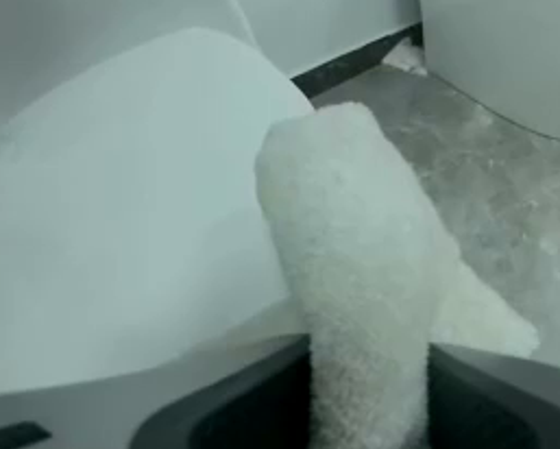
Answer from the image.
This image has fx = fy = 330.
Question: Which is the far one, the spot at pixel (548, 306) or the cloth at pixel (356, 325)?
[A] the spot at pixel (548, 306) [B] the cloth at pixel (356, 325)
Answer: [A] the spot at pixel (548, 306)

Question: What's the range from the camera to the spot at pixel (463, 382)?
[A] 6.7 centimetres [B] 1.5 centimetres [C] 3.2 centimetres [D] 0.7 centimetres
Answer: [A] 6.7 centimetres

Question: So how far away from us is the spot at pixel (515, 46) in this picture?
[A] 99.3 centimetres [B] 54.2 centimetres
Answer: [B] 54.2 centimetres

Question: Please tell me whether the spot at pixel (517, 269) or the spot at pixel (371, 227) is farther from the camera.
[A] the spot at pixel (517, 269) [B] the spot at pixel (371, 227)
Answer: [A] the spot at pixel (517, 269)

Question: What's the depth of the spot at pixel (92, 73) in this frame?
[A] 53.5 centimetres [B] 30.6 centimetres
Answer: [B] 30.6 centimetres

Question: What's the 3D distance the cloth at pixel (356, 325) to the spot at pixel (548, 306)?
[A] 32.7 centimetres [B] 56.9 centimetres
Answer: [B] 56.9 centimetres

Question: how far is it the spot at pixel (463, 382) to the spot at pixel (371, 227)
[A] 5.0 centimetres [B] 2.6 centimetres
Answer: [A] 5.0 centimetres

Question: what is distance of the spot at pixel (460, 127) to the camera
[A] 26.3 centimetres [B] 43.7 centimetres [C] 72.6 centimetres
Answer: [C] 72.6 centimetres

